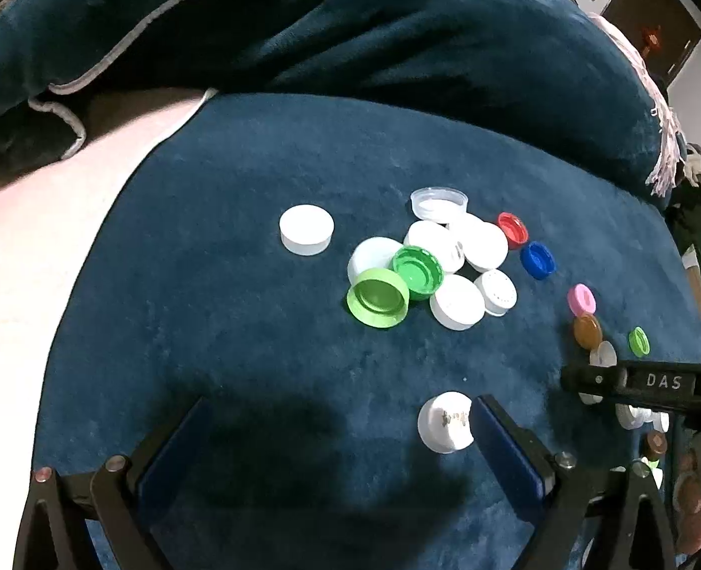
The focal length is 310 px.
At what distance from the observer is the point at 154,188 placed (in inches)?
7.14

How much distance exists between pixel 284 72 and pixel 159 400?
1.082 ft

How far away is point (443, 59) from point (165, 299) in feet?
1.151

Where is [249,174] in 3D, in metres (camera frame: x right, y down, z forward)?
(-0.073, -0.082, 0.207)

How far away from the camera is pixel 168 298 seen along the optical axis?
0.471 ft

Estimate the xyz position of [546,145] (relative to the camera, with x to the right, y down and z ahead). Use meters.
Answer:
(0.300, -0.221, 0.368)

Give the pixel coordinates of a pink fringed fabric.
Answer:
(665, 141)

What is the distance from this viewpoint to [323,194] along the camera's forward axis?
0.689ft

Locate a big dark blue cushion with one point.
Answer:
[395,40]

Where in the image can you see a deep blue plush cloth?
(255, 326)

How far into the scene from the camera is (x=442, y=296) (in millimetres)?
167

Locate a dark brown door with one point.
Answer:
(656, 30)

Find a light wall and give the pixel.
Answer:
(700,75)

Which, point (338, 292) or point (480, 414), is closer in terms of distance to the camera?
point (480, 414)

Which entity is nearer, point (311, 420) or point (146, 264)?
point (311, 420)

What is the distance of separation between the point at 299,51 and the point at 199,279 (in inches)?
10.46

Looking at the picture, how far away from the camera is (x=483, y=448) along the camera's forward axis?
94 mm

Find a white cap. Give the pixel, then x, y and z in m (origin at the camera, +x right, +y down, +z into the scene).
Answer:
(442, 421), at (0.044, 0.064, 0.131)

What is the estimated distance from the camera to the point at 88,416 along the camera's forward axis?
0.327 feet

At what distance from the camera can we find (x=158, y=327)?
0.134 metres

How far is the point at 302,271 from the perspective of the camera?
171 millimetres

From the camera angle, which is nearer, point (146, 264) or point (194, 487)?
point (194, 487)

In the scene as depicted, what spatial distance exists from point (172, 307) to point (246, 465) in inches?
3.46
